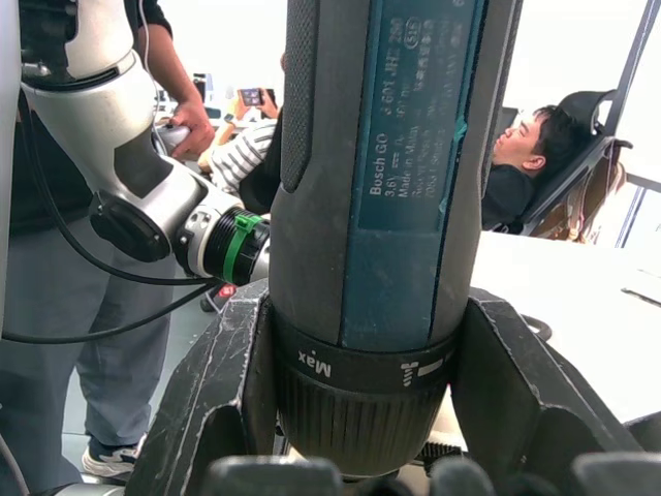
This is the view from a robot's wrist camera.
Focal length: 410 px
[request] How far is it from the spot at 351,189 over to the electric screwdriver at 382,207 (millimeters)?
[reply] Roughly 5 mm
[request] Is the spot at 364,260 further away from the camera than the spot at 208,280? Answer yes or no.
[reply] No
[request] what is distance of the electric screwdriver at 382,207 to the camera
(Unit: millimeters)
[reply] Roughly 62 mm
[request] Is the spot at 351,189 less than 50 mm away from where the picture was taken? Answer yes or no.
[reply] No
